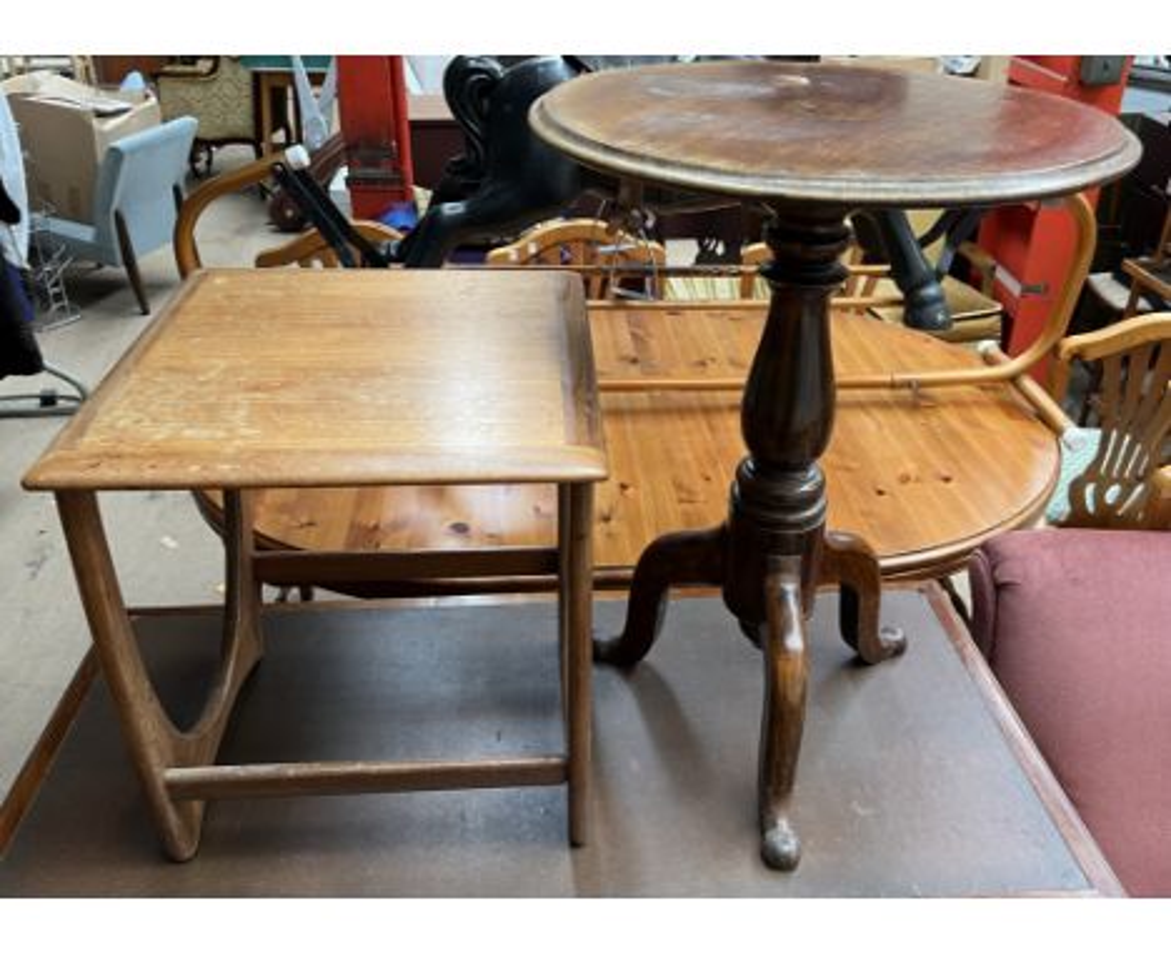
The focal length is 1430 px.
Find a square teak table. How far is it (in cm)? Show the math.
Pixel: (326, 431)
Endpoints: (111, 691), (566, 276)
Apparent span = sqrt((566 - 111)^2 + (691 - 276)^2) = 616 px
Physical span: about 51.7 cm
Depth = focal length * physical span / apparent span = 1430 * 51.7 / 616 = 120.0 cm
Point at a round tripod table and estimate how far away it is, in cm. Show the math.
Pixel: (809, 233)
Endpoints: (764, 857), (846, 68)
Apparent span = sqrt((846 - 764)^2 + (857 - 68)^2) = 793 px
Physical span: about 67.7 cm
Depth = focal length * physical span / apparent span = 1430 * 67.7 / 793 = 122.1 cm
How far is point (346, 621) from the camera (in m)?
1.57
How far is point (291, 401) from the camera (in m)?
1.17
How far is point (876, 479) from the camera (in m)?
1.73
